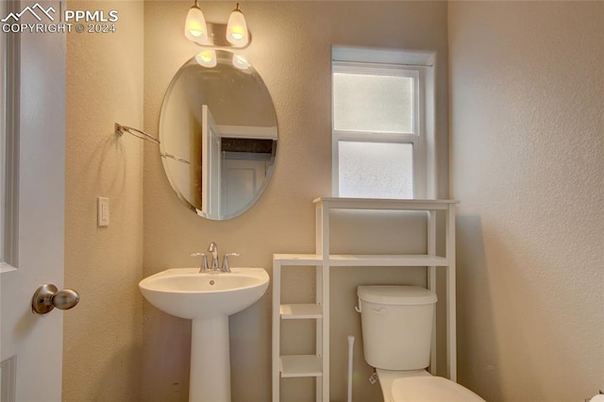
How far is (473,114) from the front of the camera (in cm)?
156

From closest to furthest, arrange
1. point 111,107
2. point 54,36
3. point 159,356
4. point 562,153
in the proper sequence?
point 54,36
point 562,153
point 111,107
point 159,356

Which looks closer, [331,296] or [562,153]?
[562,153]

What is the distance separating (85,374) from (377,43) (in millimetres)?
2080

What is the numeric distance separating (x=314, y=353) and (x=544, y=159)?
141 cm

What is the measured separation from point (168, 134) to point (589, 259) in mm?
1886

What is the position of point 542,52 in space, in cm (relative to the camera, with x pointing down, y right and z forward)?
(-58, 94, 118)

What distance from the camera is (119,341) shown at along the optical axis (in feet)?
4.48

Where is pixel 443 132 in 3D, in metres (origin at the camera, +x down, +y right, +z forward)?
(-0.40, 0.83, 1.78)

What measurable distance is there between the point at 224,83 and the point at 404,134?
1.10 m

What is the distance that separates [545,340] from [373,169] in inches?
43.3

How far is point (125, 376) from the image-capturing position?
4.63 ft

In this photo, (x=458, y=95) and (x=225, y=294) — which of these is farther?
(x=458, y=95)

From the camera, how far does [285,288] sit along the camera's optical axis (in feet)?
5.45

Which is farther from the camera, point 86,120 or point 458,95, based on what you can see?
point 458,95

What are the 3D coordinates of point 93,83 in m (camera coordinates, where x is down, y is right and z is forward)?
(-0.45, -0.80, 1.16)

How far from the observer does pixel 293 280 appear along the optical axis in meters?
1.67

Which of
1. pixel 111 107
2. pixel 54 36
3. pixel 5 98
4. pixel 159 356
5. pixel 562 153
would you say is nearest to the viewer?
pixel 5 98

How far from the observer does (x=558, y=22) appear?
1118 millimetres

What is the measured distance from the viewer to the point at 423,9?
1.78 m

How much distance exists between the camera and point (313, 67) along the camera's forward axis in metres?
1.70

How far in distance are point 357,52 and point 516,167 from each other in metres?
1.05

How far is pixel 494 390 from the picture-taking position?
1394 millimetres
